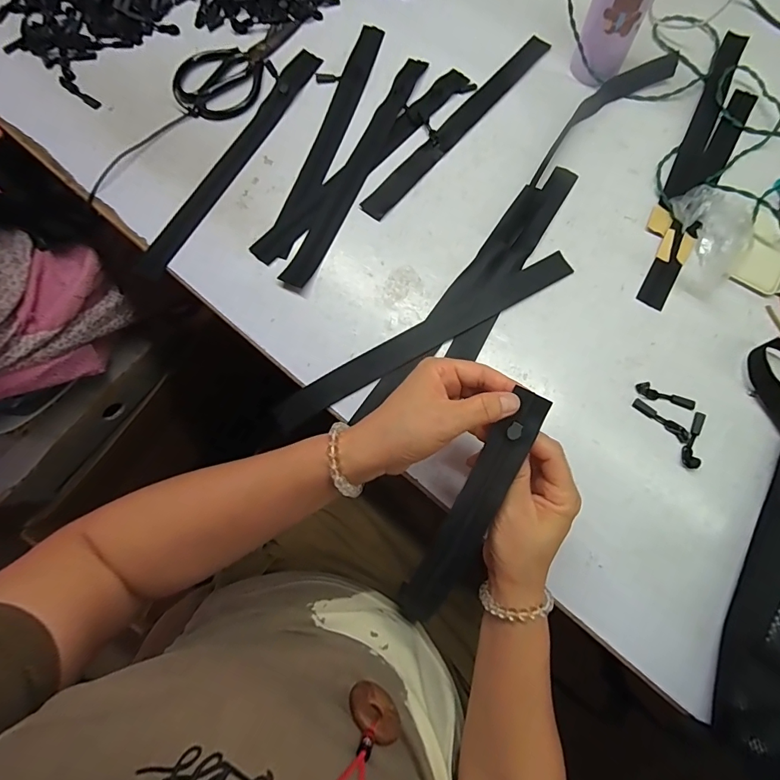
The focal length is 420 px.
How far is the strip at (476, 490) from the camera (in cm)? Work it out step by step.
Edge pixels: (538, 394), (410, 622)
True size ≈ 20.4 cm
Size in pixels = √((538 - 410)² + (622 - 394)²) = 261 px
Distance from the camera = focal length · true size / size in pixels = 420 · 20.4 / 261 = 32.8 cm
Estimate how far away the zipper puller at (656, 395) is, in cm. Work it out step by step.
Edge pixels: (635, 385), (694, 409)
True size ≈ 6.6 cm
Size in pixels = √((694 - 635)² + (409 - 385)²) = 64 px
Distance from the camera = focal length · true size / size in pixels = 420 · 6.6 / 64 = 43.3 cm
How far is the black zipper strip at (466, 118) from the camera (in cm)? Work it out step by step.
Edge pixels: (368, 214), (542, 40)
True size ≈ 31.2 cm
Size in pixels = √((542 - 368)² + (214 - 40)²) = 246 px
Distance from the camera = focal length · true size / size in pixels = 420 · 31.2 / 246 = 53.3 cm
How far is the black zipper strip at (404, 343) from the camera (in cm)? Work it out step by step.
Edge pixels: (276, 421), (563, 260)
True size ≈ 35.3 cm
Size in pixels = √((563 - 276)² + (421 - 260)²) = 329 px
Distance from the camera = focal length · true size / size in pixels = 420 · 35.3 / 329 = 45.1 cm
